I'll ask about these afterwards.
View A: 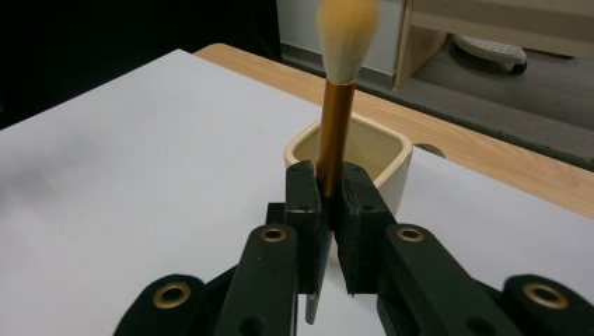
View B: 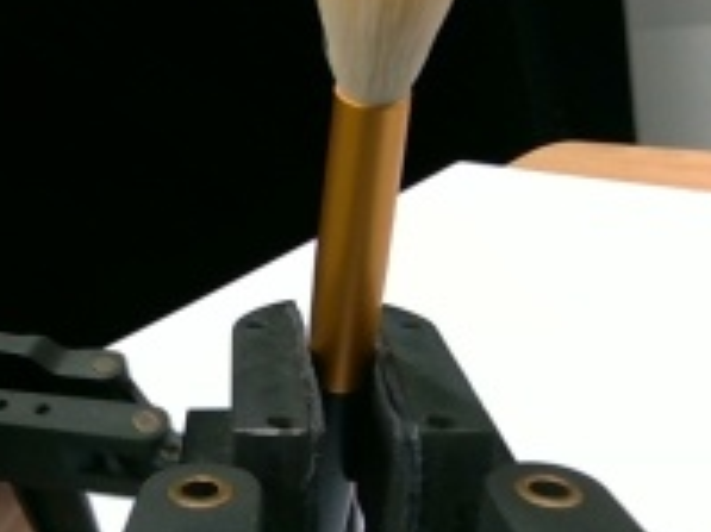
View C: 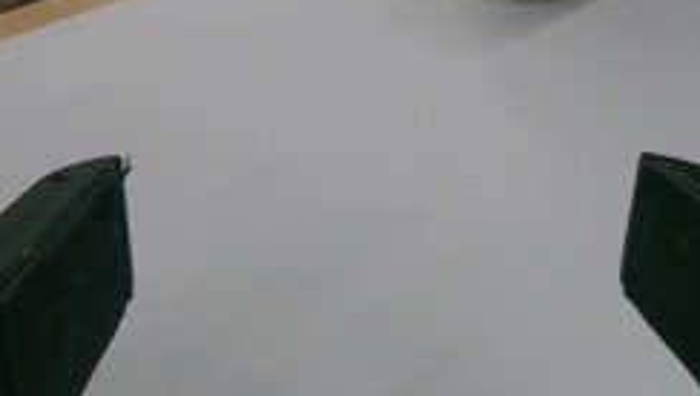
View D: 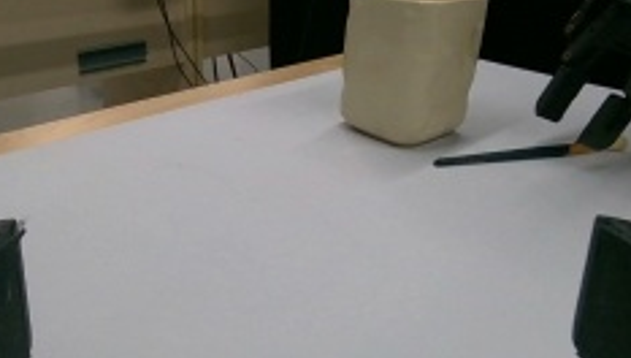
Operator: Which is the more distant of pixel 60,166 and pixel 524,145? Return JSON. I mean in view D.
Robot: {"result": "pixel 524,145"}
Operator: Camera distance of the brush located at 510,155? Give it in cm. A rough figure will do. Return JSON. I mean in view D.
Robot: {"result_cm": 45}
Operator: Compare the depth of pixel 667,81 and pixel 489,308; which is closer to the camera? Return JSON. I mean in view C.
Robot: {"result": "pixel 489,308"}
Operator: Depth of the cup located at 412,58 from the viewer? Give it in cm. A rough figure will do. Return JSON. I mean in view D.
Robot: {"result_cm": 43}
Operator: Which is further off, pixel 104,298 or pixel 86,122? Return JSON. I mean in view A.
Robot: {"result": "pixel 86,122"}
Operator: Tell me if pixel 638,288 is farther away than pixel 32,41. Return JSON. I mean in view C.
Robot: {"result": false}
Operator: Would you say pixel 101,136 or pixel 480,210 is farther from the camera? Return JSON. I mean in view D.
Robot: {"result": "pixel 101,136"}
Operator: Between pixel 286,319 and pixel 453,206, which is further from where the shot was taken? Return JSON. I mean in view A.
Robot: {"result": "pixel 453,206"}
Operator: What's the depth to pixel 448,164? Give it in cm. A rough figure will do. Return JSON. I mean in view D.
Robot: {"result_cm": 44}
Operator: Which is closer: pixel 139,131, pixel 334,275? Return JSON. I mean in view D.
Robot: {"result": "pixel 334,275"}
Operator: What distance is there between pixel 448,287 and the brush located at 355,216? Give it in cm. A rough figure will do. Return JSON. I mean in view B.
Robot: {"result_cm": 37}
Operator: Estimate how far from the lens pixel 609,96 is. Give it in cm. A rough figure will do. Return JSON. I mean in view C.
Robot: {"result_cm": 29}
